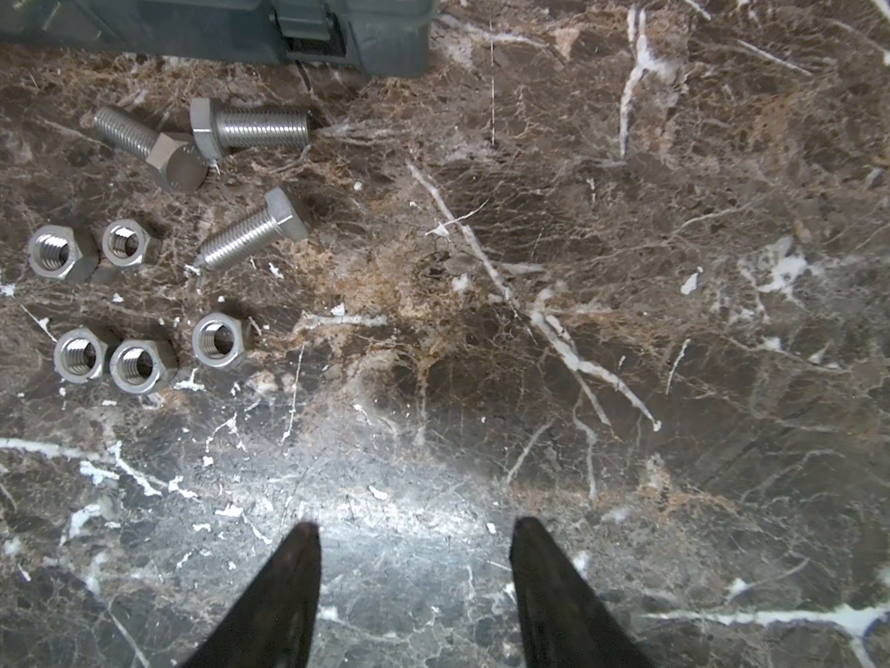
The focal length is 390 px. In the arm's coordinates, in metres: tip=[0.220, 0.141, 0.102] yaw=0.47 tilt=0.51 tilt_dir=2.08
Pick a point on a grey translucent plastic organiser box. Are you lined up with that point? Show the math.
Grey translucent plastic organiser box: at (358, 23)
Where the gripper would land: (422, 441)
Error right in the image ~ -0.025 m
Error up in the image ~ 0.162 m
Image right, in the arm's axes = (cos(yaw), sin(yaw)) = (cos(0.47), sin(0.47)) = (0.892, 0.453)
Image up, in the arm's axes = (-sin(yaw), cos(yaw)) = (-0.453, 0.892)
Move = error right * image right + error up * image up = -0.025 * (0.892, 0.453) + 0.162 * (-0.453, 0.892) = (-0.096, 0.133) m
New position = tip + move = (0.220, 0.141) + (-0.096, 0.133) = (0.124, 0.274) m
Distance to move = sqrt((-0.096)**2 + 0.133**2) = 0.164 m
Lined up (within 0.02 m)? 0.164 >= 0.02, so no
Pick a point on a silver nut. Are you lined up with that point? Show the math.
Silver nut: at (64, 257)
Where the gripper would land: (422, 441)
Error right in the image ~ -0.179 m
Error up in the image ~ 0.084 m
Image right, in the arm's axes = (cos(yaw), sin(yaw)) = (cos(0.47), sin(0.47)) = (0.892, 0.453)
Image up, in the arm's axes = (-sin(yaw), cos(yaw)) = (-0.453, 0.892)
Move = error right * image right + error up * image up = -0.179 * (0.892, 0.453) + 0.084 * (-0.453, 0.892) = (-0.198, -0.006) m
New position = tip + move = (0.220, 0.141) + (-0.198, -0.006) = (0.022, 0.135) m
Distance to move = sqrt((-0.198)**2 + (-0.006)**2) = 0.198 m
Lined up (within 0.02 m)? 0.198 >= 0.02, so no
